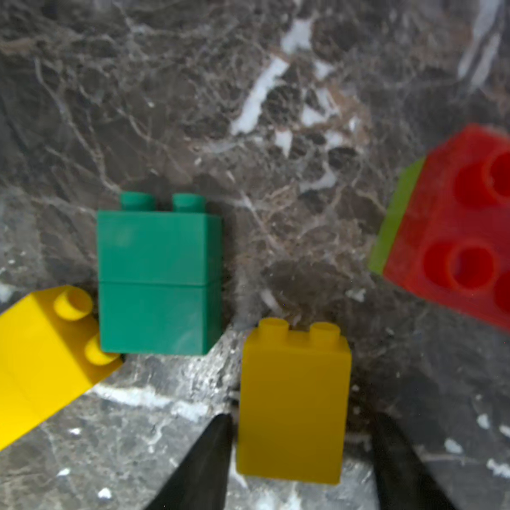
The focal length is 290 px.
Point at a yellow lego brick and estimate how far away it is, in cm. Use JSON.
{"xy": [294, 397], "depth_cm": 8.3}
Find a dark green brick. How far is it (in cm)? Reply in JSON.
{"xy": [160, 277], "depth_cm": 8.1}
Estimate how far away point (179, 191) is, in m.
0.094
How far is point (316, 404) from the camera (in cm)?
8.3
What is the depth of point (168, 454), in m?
0.103
